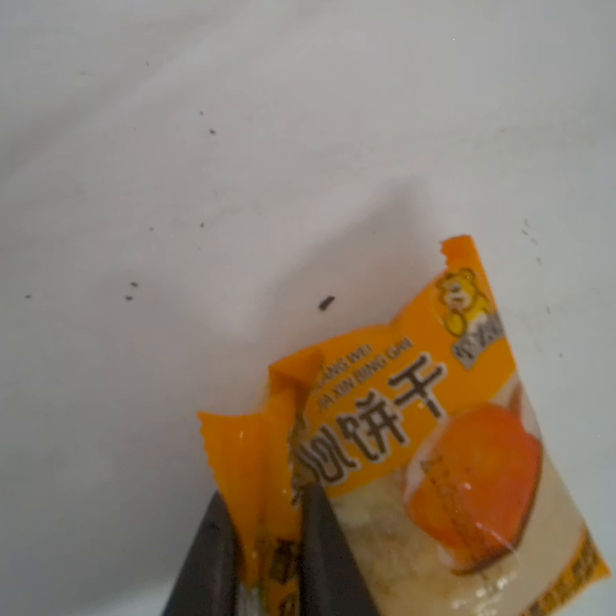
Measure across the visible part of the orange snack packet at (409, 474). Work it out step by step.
True size ≈ 5.8 cm
Endpoints: (242, 544), (535, 422)
Size in pixels = √((535 - 242)² + (544 - 422)²) = 317 px
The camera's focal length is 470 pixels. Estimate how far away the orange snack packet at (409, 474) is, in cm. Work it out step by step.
Depth = focal length · true size / size in pixels = 470 · 5.8 / 317 = 8.6 cm
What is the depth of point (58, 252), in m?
0.099
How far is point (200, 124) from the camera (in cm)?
10.5
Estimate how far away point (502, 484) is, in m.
0.084
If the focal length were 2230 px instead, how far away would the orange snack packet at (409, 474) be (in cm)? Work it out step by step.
Depth = focal length · true size / size in pixels = 2230 · 5.8 / 317 = 40.8 cm
